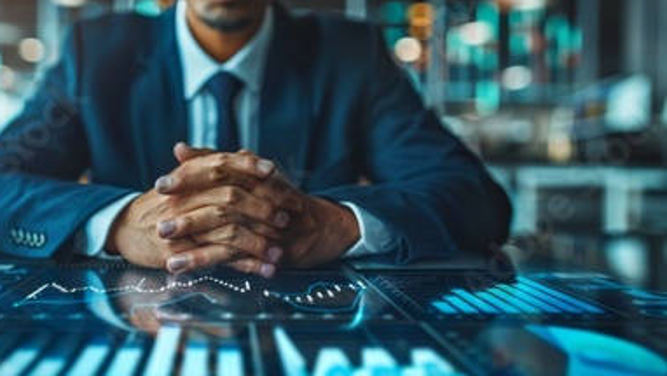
Relative to the camera, the white dress shirt at pixel column 245, row 125 sits at a depth of 1.32 metres.
Relative to the camera, the navy blue suit jacket at pixel column 297, row 132 sits at a depth of 1.34 metres.
Relative to the camera, the suit lapel at pixel column 285, row 100 sits at a depth of 1.35 metres.
Relative to the camera, the shirt cuff at pixel column 103, row 226 sits at a depth of 1.12 metres.
